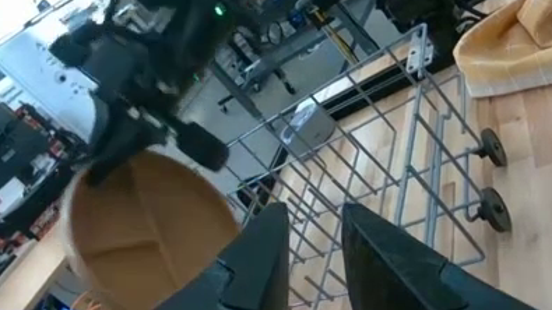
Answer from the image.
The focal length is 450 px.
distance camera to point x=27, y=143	2951 millimetres
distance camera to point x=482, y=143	493 millimetres
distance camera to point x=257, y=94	3958 millimetres
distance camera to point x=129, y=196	450 millimetres
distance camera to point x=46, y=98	4430 millimetres
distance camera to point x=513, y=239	423 millimetres
